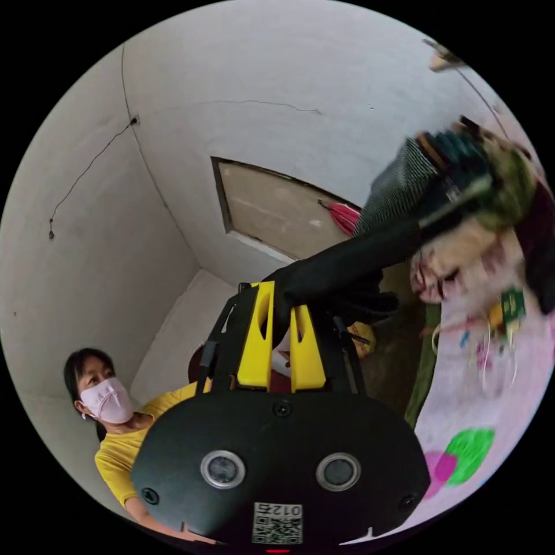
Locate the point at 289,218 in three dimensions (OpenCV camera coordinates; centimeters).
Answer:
(8.6, -52.8, 123.9)

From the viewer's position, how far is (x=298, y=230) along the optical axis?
52.08 inches

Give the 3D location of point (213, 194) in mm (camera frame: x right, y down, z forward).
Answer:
(-632, -855, 1341)

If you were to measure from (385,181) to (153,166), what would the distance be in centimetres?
225.8

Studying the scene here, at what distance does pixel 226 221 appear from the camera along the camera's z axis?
164.4 cm

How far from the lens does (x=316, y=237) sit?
128.6 centimetres

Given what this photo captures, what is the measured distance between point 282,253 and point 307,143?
116.8 centimetres

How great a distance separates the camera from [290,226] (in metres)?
1.326

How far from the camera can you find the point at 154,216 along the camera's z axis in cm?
186.6

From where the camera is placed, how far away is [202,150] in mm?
907

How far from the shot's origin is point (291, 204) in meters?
1.107

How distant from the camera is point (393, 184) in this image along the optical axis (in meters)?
0.290

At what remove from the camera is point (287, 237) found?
4.813 ft

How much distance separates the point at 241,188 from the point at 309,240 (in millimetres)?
721

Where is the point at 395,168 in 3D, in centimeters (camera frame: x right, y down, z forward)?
(28.3, -27.9, 26.9)
